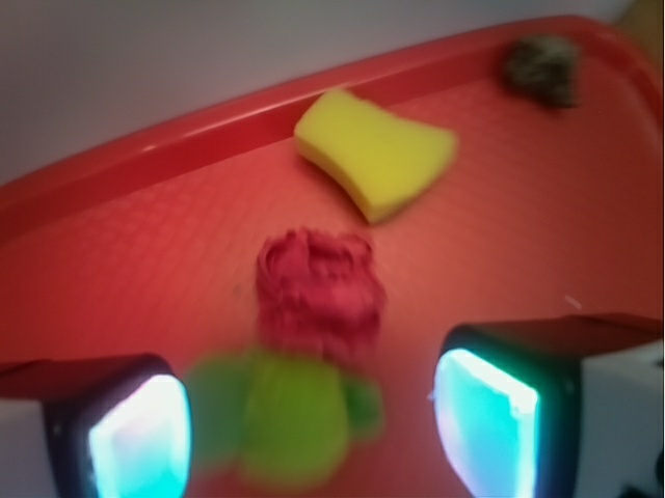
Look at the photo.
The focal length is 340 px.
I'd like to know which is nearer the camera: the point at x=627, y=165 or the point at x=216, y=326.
point at x=216, y=326

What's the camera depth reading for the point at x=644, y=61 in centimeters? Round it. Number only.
16

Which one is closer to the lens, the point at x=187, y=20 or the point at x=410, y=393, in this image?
point at x=187, y=20

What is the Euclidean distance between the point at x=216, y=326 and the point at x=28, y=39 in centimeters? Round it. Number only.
12

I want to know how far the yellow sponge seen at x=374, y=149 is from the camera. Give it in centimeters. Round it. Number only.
13

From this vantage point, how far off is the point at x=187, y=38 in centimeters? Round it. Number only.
12

